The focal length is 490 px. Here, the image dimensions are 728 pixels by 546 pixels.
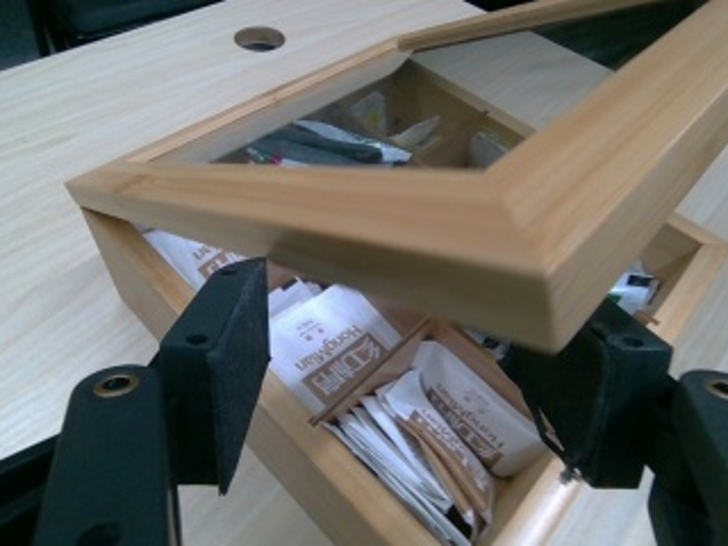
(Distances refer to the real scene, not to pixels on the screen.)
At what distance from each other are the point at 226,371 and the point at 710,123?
100mm

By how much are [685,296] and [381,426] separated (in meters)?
0.15

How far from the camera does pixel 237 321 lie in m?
0.08

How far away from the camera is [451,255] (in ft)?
0.24

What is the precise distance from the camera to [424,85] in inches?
12.38

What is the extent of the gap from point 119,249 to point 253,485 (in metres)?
0.12

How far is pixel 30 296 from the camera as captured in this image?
0.894ft

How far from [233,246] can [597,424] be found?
103mm

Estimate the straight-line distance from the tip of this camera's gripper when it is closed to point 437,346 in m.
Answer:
0.11

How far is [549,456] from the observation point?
182 mm

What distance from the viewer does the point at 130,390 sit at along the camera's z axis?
0.07 metres

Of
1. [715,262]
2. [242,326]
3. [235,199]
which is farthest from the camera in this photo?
[715,262]

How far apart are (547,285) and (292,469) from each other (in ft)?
0.52

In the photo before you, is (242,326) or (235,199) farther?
(235,199)

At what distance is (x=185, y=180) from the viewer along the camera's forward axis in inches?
6.41

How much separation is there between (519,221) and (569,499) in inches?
5.36

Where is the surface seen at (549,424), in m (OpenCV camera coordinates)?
(0.033, 0.027, 0.089)

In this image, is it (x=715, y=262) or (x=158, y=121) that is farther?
(x=158, y=121)

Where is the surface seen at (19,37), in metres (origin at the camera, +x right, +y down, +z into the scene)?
(-1.109, -0.758, 1.533)

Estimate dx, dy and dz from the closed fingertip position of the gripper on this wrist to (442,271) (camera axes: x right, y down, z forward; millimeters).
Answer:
(5, -7, -35)

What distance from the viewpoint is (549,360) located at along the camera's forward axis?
0.09 meters

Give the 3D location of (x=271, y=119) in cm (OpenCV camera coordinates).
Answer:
(-5.0, -8.3, 26.5)

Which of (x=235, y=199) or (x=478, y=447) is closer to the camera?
(x=235, y=199)

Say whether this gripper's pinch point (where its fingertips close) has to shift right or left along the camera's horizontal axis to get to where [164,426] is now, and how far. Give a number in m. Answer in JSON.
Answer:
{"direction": "left", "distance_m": 0.031}

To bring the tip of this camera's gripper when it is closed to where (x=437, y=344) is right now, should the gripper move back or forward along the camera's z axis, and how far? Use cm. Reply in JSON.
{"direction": "forward", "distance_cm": 10.2}

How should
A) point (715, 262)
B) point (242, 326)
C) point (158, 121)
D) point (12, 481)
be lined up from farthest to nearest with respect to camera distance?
point (158, 121)
point (715, 262)
point (242, 326)
point (12, 481)

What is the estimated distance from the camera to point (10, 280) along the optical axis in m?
0.28
